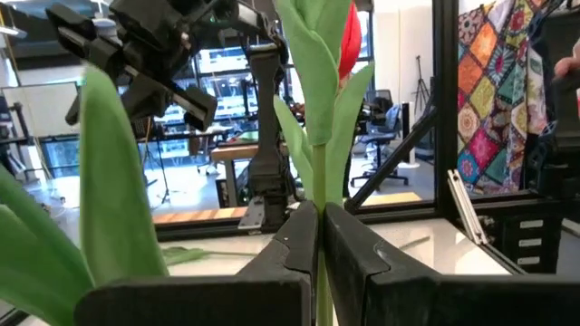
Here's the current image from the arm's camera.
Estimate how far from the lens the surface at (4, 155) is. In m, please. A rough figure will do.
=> Depth: 3.13 m.
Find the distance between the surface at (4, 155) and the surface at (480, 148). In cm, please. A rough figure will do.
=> Just about 485 cm.
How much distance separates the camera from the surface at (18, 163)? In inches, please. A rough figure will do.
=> It's about 137 in away.
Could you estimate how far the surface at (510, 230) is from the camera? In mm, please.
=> The camera is 600 mm from the surface at (510, 230).
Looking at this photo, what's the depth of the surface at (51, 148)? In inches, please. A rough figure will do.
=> About 161 in from the camera.
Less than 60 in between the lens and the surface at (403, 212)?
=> Yep.
